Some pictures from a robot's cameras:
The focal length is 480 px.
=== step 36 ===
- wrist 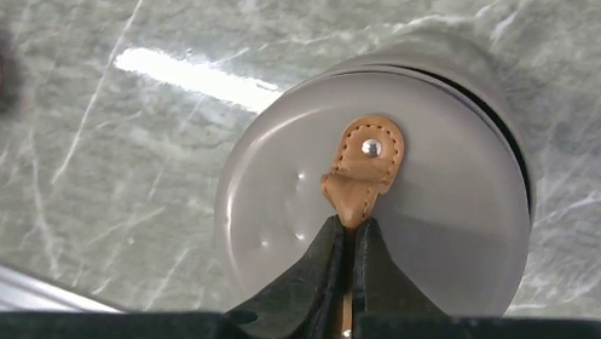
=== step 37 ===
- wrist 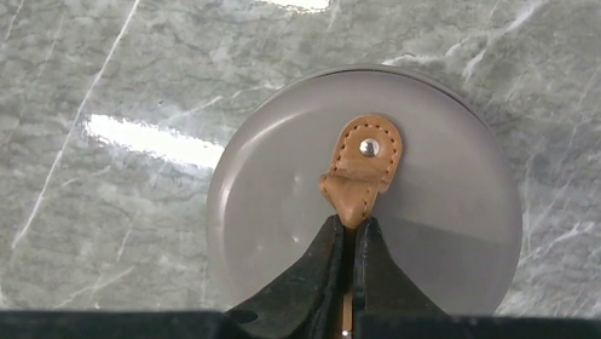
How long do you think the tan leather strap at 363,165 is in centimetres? around 3.2 cm
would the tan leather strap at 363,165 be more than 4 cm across nope
